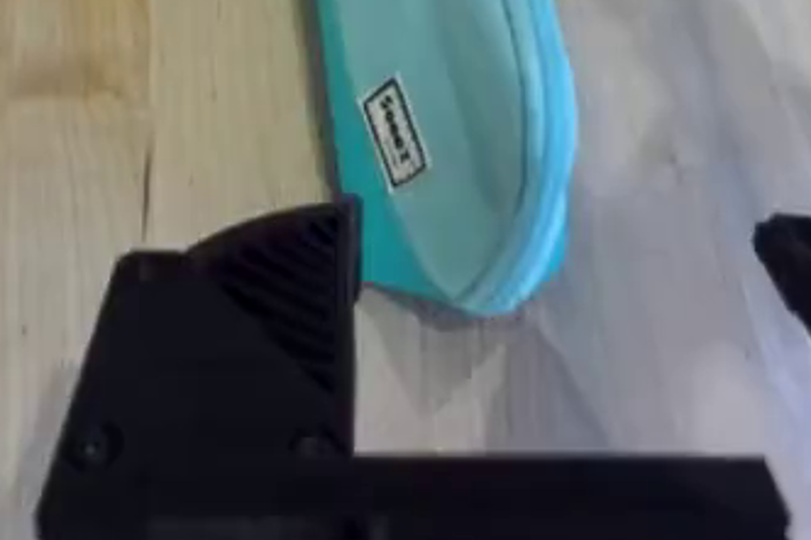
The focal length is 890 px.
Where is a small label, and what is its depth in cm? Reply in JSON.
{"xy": [387, 111], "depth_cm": 27.8}
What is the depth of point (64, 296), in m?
0.270
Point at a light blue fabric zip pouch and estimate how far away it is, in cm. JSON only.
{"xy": [448, 62], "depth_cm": 25.6}
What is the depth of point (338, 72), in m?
0.312
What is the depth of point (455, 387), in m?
0.293
